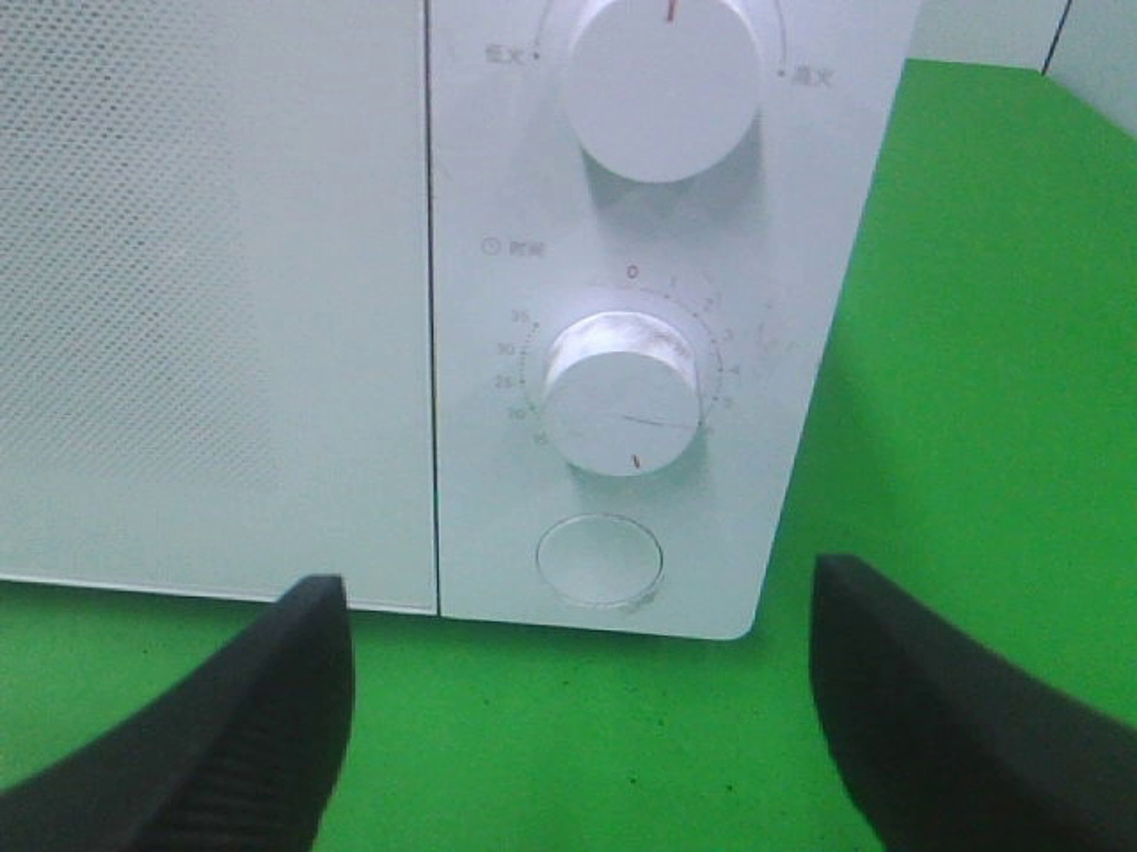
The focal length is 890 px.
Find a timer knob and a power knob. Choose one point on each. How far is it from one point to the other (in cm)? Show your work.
Timer knob: at (620, 407), depth ≈ 20.1 cm
Power knob: at (668, 80), depth ≈ 16.1 cm
Gap in the image plane ≈ 6.0 cm
Depth gap = 20.1 − 16.1 = 4.0 cm
Straight-line distance = √(gap in the image plane² + depth gap²) = √(6.0² + 4.0²) = 7.2 cm
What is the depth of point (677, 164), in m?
0.169
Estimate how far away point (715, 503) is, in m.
0.236
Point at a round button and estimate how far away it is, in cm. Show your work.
Position in the image: (603, 560)
Opposite edges: (537, 562), (663, 562)
Apparent size = 663 − 537 = 126 px
True size ≈ 3.5 cm
Depth = focal length × true size / apparent size = 890 × 3.5 / 126 = 24.7 cm
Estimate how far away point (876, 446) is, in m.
0.376
